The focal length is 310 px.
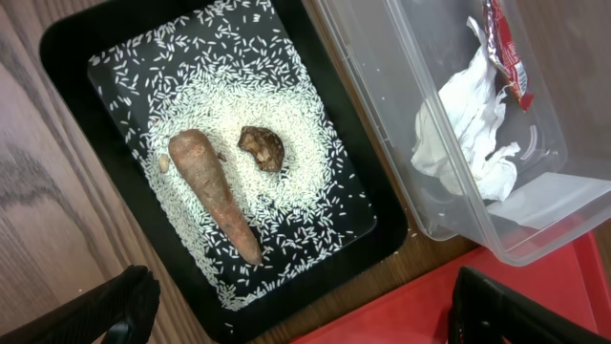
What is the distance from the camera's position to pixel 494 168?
300 millimetres

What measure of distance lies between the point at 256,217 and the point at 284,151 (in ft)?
0.210

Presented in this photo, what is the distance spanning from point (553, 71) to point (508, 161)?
100mm

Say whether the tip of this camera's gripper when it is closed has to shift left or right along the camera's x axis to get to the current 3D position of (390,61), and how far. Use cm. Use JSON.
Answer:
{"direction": "right", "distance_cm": 6.2}

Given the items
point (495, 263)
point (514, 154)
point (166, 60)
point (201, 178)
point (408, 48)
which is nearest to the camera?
point (408, 48)

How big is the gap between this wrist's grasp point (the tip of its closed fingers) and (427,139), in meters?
0.168

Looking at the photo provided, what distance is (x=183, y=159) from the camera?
0.765 ft

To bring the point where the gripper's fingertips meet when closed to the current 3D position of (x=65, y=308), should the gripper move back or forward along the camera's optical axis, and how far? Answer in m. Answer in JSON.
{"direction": "back", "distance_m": 0.028}

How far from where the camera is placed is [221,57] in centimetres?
26.6

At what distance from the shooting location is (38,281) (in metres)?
0.248

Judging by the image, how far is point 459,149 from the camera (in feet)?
0.658

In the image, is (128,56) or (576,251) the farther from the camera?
(576,251)

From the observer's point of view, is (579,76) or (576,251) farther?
(576,251)

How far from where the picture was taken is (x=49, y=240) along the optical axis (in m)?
0.248

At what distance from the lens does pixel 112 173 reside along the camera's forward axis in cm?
22.0

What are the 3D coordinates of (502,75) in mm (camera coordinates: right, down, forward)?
(191, -94, 297)

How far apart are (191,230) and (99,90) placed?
5.38 inches

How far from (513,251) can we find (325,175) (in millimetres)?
157

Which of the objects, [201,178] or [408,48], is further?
[201,178]

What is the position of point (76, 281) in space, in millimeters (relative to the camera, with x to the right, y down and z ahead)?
(-190, 90, 254)

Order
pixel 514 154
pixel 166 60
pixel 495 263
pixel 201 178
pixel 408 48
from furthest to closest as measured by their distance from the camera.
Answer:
1. pixel 495 263
2. pixel 514 154
3. pixel 166 60
4. pixel 201 178
5. pixel 408 48

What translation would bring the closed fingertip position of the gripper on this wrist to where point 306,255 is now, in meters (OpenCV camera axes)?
(0.002, 0.043, 0.194)

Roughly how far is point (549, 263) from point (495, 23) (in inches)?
10.45

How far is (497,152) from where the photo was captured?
11.97 inches

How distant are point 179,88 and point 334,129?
0.140 m

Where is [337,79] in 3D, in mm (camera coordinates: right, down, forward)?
(26, -75, 251)

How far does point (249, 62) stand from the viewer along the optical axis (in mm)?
270
